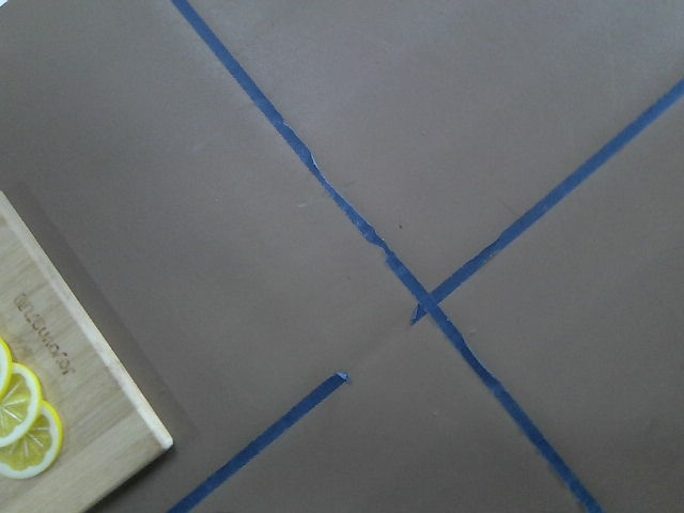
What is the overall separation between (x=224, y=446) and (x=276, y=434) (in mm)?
39

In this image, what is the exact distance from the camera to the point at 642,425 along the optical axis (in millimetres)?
362

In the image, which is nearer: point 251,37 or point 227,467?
point 227,467

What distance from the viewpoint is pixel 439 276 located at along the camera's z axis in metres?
0.37

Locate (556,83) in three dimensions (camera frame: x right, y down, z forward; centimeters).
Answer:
(16.7, -13.4, 38.7)

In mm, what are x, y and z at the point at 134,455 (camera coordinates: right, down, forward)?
(-148, 143, 350)

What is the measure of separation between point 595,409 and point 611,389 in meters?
0.02

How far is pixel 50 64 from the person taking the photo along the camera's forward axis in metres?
0.39

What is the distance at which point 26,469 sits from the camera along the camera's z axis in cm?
34.7

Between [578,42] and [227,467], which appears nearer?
[227,467]

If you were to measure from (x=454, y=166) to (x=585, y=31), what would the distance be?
152mm

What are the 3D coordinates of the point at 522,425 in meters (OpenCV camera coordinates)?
(0.131, 0.125, 0.362)

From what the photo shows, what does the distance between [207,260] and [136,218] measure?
65 mm

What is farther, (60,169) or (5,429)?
(60,169)

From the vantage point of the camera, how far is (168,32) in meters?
0.40

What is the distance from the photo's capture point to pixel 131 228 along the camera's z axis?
38.1 cm

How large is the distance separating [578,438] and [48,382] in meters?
0.39

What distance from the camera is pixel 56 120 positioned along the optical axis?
39.0cm

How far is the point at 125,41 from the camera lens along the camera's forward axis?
0.40 meters

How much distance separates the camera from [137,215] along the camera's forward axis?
38.2 centimetres

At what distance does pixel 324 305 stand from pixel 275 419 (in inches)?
3.60
